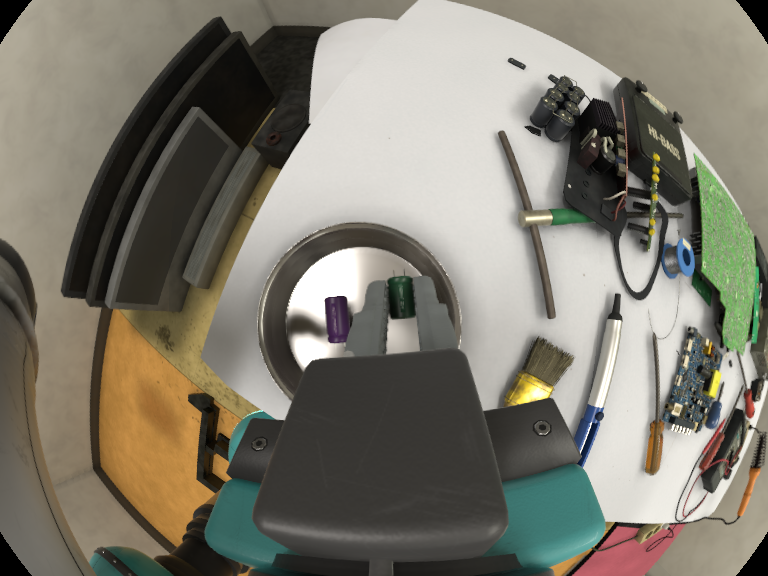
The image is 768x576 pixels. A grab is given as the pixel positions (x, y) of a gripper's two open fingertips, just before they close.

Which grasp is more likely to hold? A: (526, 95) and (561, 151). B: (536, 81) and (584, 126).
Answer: A

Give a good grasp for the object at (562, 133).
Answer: [[523, 104], [573, 146]]

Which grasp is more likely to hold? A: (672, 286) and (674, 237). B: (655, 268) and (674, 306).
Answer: A

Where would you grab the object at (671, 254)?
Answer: [[667, 233], [677, 286]]

